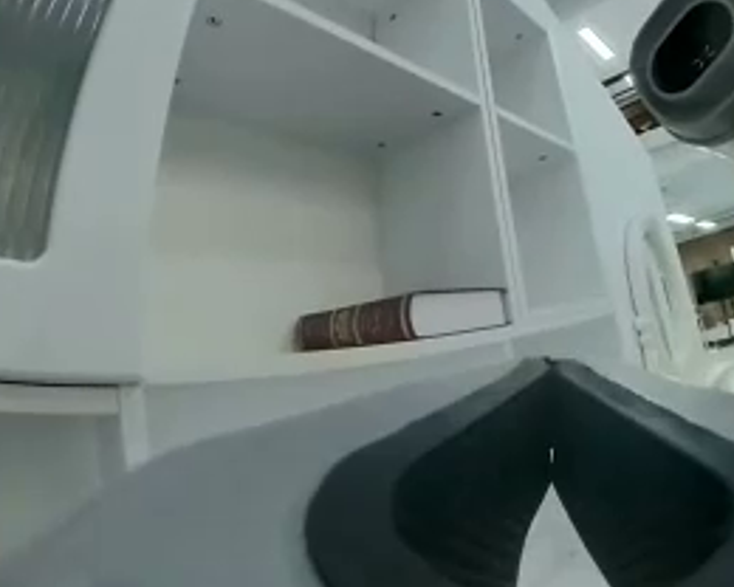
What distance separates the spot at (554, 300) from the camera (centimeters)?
75.0
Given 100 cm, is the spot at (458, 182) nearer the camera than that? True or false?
True.
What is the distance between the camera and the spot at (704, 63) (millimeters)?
107
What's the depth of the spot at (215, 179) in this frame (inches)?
22.2
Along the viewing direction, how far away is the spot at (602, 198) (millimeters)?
1270
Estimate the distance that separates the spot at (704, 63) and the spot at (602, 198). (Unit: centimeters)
135.3
